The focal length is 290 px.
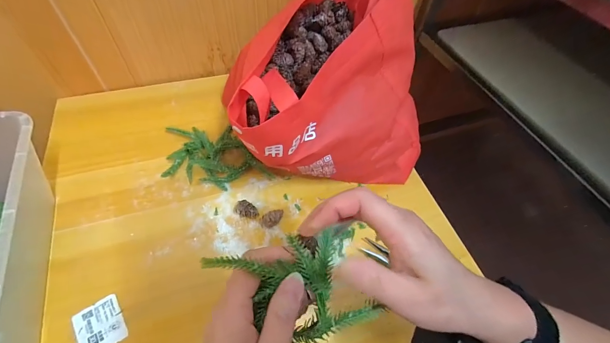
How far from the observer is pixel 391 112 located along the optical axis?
0.44 metres

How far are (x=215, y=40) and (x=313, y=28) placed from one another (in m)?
0.21

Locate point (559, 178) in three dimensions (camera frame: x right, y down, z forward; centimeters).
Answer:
(44.7, 1.2, 51.5)

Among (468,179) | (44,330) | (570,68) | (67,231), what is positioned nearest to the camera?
(44,330)

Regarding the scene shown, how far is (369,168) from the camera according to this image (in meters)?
0.46

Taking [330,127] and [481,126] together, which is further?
[481,126]

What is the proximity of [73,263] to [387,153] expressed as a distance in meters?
0.47

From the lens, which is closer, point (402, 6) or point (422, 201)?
point (402, 6)

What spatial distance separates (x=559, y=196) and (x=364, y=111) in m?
0.41

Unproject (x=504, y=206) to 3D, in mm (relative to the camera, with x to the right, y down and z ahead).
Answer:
(451, 79, 665)

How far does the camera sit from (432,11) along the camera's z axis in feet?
2.31

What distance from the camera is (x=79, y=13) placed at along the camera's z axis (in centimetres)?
48.3

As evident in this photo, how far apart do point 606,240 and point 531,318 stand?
41.5 cm

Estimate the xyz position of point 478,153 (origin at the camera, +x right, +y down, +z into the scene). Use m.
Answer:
(0.408, -0.041, 0.693)

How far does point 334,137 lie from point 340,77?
0.269 feet

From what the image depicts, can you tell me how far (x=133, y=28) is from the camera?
53.0cm

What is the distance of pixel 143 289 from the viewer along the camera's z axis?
379 mm

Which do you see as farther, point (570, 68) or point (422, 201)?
point (570, 68)

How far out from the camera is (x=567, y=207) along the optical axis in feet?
1.70

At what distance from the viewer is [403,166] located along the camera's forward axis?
491mm

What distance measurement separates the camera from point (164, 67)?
0.61 metres

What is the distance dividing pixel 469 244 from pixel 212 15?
829 mm

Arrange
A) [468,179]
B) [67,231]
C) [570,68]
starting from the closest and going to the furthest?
[67,231], [570,68], [468,179]
